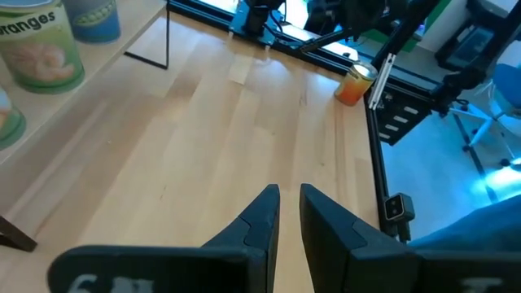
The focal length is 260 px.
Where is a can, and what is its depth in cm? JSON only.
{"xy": [362, 72], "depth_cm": 63.1}
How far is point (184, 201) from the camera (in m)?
0.418
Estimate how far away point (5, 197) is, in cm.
34.8
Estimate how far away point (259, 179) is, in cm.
48.5
